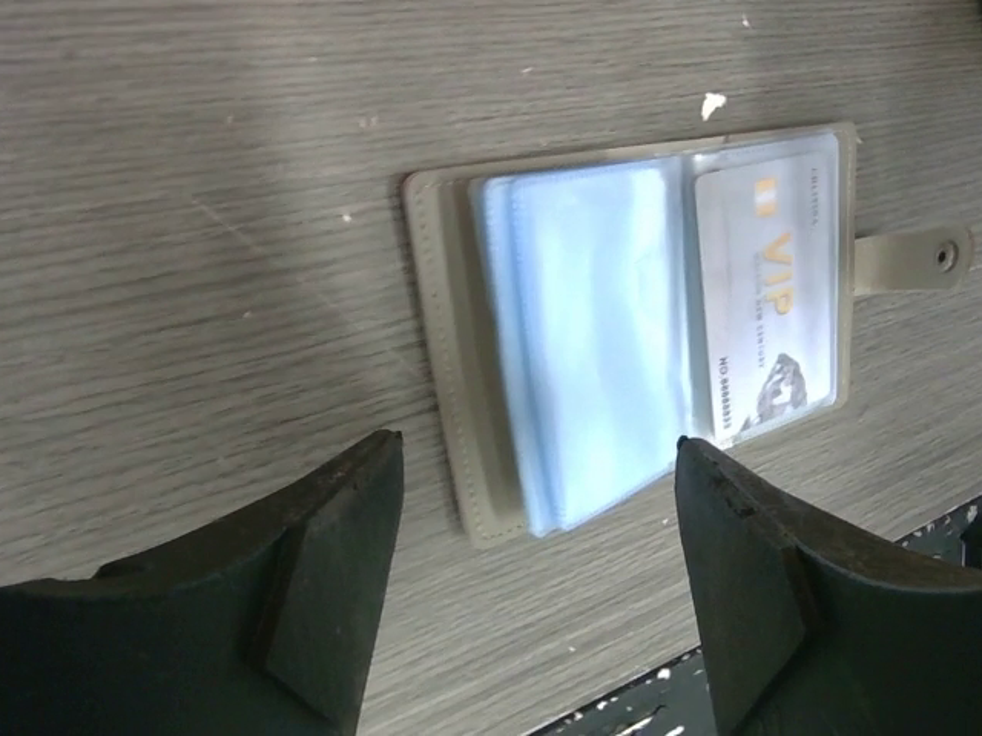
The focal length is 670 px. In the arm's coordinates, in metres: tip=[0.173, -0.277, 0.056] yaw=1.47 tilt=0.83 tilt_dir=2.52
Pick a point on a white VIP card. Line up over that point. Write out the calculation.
White VIP card: pixel (766, 203)
Where the gripper would land: (466, 412)
Gap right in the picture ≈ 0.093 m
Gap up in the picture ≈ 0.060 m
Picture right, in the arm's axes = (cos(yaw), sin(yaw)) = (cos(1.47), sin(1.47)) = (0.101, 0.995)
Picture up, in the arm's axes = (-sin(yaw), cos(yaw)) = (-0.995, 0.101)
Move = gap right × picture right + gap up × picture up = 0.093 × (0.101, 0.995) + 0.060 × (-0.995, 0.101) = (-0.050, 0.099) m
New position = tip + move = (0.173, -0.277) + (-0.050, 0.099) = (0.123, -0.178) m
Distance to move = √((-0.050)² + 0.099²) = 0.111 m
Lined up before moving (within 0.02 m)? 0.111 ≥ 0.02, so no
